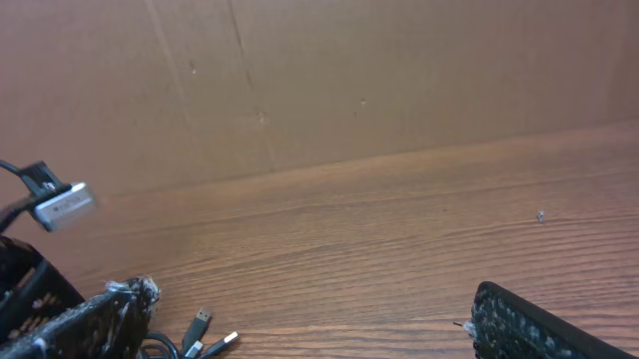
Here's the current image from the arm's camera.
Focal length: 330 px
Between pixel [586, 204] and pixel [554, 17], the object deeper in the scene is pixel [554, 17].
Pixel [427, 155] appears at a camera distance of 0.582 m.
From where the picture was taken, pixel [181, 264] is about 0.435 m away.
